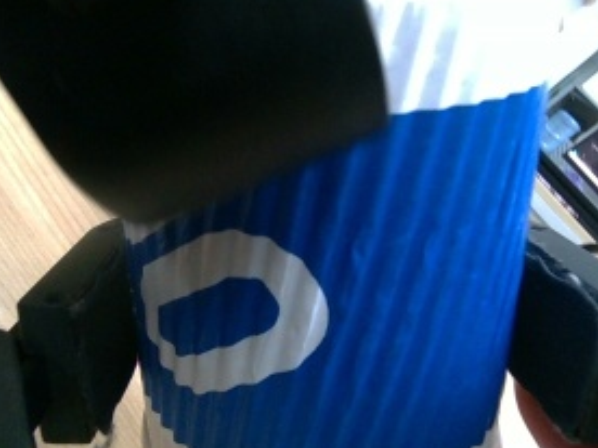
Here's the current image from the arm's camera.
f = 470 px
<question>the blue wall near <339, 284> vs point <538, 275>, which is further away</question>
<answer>point <538, 275></answer>
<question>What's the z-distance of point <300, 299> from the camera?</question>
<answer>5.5cm</answer>
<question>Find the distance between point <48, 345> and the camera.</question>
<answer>6.4cm</answer>
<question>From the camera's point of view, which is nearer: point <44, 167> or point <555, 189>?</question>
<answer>point <44, 167></answer>
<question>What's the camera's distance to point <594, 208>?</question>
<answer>105.2cm</answer>
